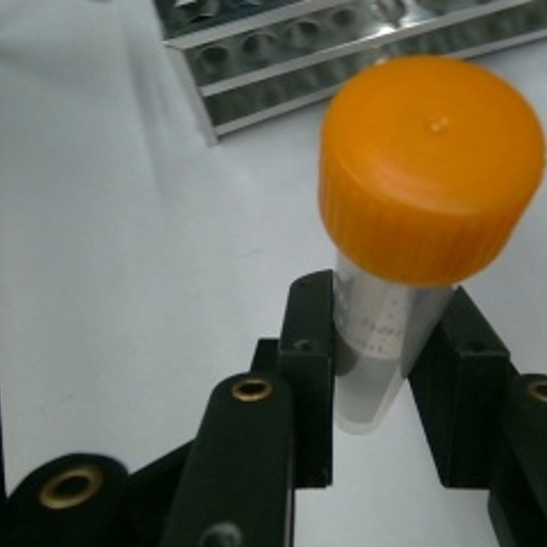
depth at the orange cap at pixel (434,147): 4.7 cm
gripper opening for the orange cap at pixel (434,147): 2.1 cm
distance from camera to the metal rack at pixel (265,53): 24.4 cm
